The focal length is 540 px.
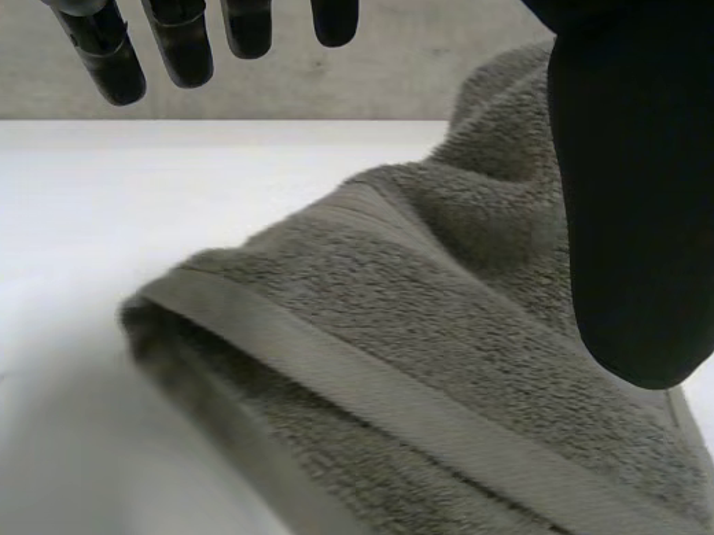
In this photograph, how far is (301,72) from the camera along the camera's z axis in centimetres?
73.5

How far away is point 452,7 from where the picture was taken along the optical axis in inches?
31.66

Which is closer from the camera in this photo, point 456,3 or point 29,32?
point 29,32

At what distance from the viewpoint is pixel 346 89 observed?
2.553 feet

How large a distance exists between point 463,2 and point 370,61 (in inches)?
7.11

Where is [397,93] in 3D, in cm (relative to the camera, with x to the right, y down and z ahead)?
(6.2, -26.8, 82.2)

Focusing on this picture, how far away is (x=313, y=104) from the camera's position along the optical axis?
2.504 ft

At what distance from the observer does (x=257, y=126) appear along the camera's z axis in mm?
702

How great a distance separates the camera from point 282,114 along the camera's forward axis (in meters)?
0.75

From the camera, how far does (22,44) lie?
1.890ft

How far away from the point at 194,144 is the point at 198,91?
0.12 m

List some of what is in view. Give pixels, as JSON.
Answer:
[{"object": "cloth", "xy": [438, 331]}]

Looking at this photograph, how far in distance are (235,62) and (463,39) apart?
1.213ft

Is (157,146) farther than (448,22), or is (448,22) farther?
(448,22)

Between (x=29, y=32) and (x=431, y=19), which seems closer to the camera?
(x=29, y=32)

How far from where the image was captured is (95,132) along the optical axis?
0.60 metres

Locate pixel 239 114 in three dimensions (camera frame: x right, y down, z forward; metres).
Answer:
(-0.158, -0.206, 0.718)

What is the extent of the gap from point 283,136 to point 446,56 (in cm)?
32.4
